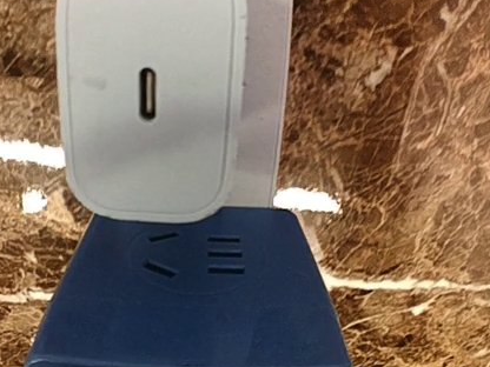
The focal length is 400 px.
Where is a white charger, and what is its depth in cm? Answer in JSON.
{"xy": [152, 21], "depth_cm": 7.6}
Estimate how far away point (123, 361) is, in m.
0.062
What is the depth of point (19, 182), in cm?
14.8
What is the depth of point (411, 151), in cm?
12.7
